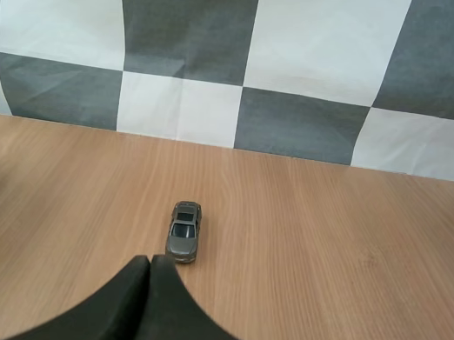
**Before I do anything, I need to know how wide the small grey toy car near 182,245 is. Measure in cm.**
2.5 cm

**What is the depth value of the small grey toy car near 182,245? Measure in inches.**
10.9 in

